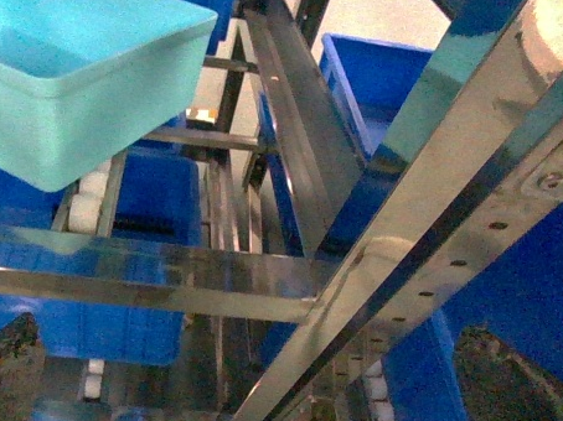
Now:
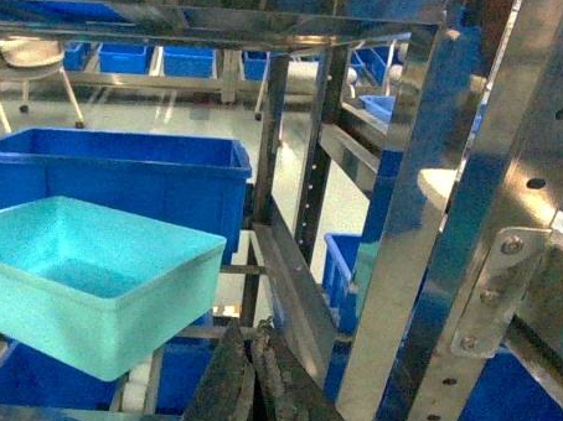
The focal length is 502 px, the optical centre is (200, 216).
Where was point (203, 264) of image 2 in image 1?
[183, 46]
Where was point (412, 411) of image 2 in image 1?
[434, 256]
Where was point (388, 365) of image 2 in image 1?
[442, 205]
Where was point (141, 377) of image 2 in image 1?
[96, 187]
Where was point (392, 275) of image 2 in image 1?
[509, 67]
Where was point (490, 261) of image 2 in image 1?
out of view
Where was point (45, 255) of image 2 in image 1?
out of view
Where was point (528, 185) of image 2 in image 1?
out of view
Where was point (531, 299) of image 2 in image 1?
out of view
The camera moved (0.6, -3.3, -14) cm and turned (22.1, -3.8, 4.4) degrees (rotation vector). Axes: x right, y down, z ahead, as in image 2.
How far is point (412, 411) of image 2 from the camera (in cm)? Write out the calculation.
Match in image 1: (434, 256)
Lens distortion: small
With the camera's turn undone = (434, 256) rotated by (-22.1, 3.8, -4.4) degrees = (516, 450)
Parallax in x = 516 − 412 = 104 px
Pixels from centre = 516 − 200 = 316 px
Depth = (focal length × move right − pixels from centre × move ahead) / parallax = (502 × 0.6 − 316 × (-14)) / 104 = (301.2 − (-4424)) / 104 = 4725.2 / 104 = 45.4 cm
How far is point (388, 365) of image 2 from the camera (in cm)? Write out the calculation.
Match in image 1: (442, 205)
Lens distortion: small
With the camera's turn undone = (442, 205) rotated by (-22.1, 3.8, -4.4) degrees = (508, 388)
Parallax in x = 508 − 388 = 120 px
Pixels from centre = 508 − 200 = 308 px
Depth = (focal length × move right − pixels from centre × move ahead) / parallax = (502 × 0.6 − 308 × (-14)) / 120 = (301.2 − (-4312)) / 120 = 4613.2 / 120 = 38.4 cm
